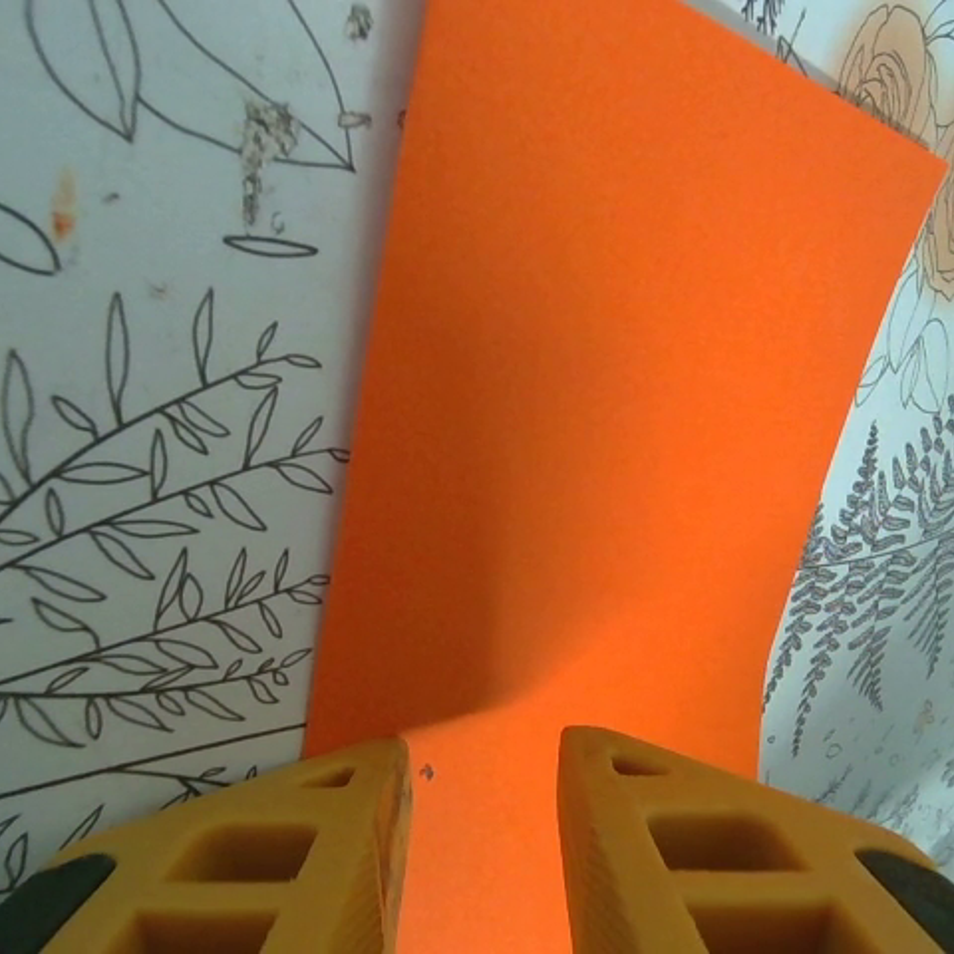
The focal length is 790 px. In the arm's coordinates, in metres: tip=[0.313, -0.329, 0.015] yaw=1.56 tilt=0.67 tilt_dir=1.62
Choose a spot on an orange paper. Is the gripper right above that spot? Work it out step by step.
Orange paper: pixel (652, 237)
Going straight down, the gripper lands at: (453, 744)
Gap right in the picture: about 0.030 m
Gap up in the picture: about 0.058 m
Picture right, in the arm's axes = (cos(yaw), sin(yaw)) = (cos(1.56), sin(1.56)) = (0.011, 1.000)
Picture up, in the arm's axes = (-sin(yaw), cos(yaw)) = (-1.000, 0.011)
Move = gap right * picture right + gap up * picture up = 0.030 * (0.011, 1.000) + 0.058 * (-1.000, 0.011) = (-0.058, 0.031) m
New position = tip + move = (0.313, -0.329) + (-0.058, 0.031) = (0.255, -0.298) m
Length of the move = sqrt((-0.058)^2 + 0.031^2) = 0.066 m
Lined up (within 0.02 m)? 0.066 >= 0.02, so no
